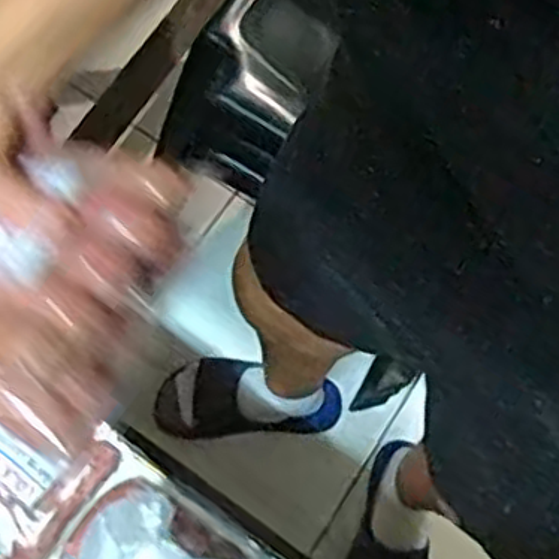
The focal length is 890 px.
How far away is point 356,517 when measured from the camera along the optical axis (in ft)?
4.151

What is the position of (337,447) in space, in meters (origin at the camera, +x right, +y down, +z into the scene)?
(0.079, 0.238, 1.296)

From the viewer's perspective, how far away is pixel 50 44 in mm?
444

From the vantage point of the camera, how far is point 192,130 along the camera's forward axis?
928 millimetres

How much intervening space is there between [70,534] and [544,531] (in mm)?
326

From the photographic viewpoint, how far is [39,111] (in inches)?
17.52

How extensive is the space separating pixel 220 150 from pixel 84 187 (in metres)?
0.524

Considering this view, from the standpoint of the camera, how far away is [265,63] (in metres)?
0.875

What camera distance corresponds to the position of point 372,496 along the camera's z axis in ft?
4.125

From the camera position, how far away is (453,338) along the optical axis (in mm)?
538

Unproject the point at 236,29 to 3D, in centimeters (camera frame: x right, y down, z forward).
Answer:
(-4.4, -25.6, 89.0)

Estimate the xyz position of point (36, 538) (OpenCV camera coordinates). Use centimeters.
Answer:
(-16.1, 17.0, 58.9)

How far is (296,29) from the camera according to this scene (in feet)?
2.813

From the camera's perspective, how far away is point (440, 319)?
0.539 m
